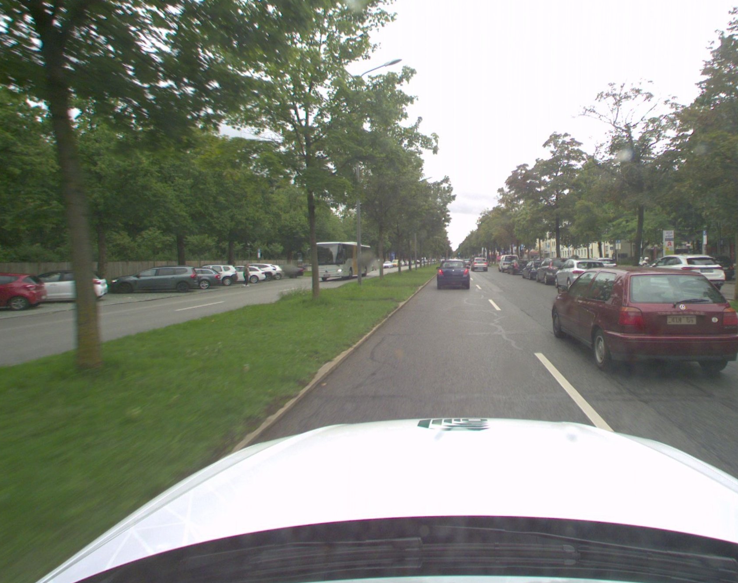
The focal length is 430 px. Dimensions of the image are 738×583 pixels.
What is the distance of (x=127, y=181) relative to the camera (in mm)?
28189

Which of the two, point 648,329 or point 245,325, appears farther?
point 245,325

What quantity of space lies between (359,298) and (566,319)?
9.19 m

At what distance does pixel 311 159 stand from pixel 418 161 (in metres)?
3.24

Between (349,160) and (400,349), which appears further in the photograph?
(349,160)

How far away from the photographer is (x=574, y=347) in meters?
6.83

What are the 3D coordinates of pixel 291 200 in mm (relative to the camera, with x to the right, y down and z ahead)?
(-10100, -12445, 60765)

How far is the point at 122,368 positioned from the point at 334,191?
7.29 metres

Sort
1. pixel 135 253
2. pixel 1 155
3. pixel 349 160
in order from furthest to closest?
pixel 135 253 > pixel 1 155 > pixel 349 160

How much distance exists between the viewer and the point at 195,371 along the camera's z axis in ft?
18.5

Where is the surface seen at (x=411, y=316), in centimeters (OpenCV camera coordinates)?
(123, 65, 1166)

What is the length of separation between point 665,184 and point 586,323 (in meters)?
14.4

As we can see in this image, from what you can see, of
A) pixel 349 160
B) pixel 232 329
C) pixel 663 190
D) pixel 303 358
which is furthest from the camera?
pixel 663 190

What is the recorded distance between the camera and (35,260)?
127 feet

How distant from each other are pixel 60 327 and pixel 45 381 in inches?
372

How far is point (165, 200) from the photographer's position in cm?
2938

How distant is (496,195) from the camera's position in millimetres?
52017

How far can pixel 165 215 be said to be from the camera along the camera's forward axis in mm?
29350

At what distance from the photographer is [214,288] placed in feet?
109

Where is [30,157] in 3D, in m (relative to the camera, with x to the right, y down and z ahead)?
(-13.95, -5.72, 20.61)

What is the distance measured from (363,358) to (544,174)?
1118 inches

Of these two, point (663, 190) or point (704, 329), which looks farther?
point (663, 190)

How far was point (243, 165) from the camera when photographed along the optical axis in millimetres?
11244
